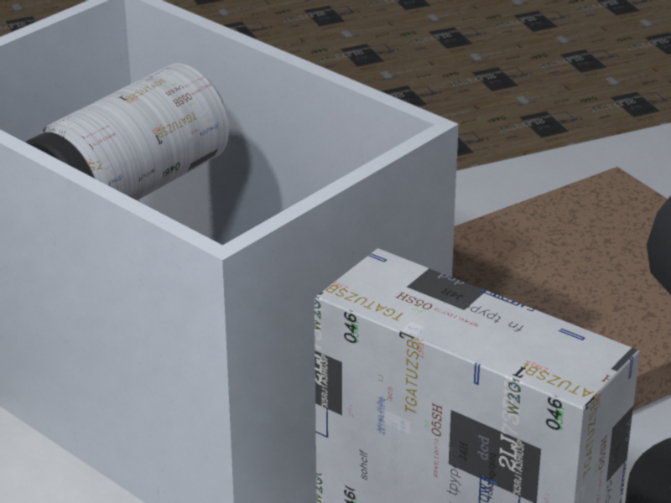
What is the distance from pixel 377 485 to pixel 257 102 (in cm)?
30.9

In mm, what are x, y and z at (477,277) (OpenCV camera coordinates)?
(102, 19, 1230)

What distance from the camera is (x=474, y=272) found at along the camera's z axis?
1.24 meters

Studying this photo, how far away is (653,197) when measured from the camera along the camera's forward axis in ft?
4.34

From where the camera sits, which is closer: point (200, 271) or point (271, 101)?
point (200, 271)

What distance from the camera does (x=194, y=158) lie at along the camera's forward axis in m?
1.09

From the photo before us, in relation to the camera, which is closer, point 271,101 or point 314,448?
point 314,448

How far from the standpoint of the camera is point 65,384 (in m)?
1.08

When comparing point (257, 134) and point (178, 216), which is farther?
point (178, 216)

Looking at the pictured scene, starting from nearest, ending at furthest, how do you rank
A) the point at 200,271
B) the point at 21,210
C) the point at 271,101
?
the point at 200,271 < the point at 21,210 < the point at 271,101

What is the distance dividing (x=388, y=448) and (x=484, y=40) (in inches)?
111.15

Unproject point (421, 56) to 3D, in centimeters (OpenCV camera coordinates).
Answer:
(18.2, -41.3, 361.5)

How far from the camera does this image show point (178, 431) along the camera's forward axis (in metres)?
1.01

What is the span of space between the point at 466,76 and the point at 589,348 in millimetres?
2706

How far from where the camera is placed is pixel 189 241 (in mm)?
924

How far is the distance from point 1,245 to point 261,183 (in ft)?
0.64

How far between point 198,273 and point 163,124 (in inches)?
6.51

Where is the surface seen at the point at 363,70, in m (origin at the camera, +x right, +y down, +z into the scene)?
(0.059, -0.379, 3.565)

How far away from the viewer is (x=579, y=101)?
3446 mm

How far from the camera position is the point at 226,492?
39.52 inches

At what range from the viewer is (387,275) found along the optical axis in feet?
3.03

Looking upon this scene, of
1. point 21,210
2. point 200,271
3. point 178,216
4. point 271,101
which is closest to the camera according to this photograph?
point 200,271

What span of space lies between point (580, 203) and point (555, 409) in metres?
0.50
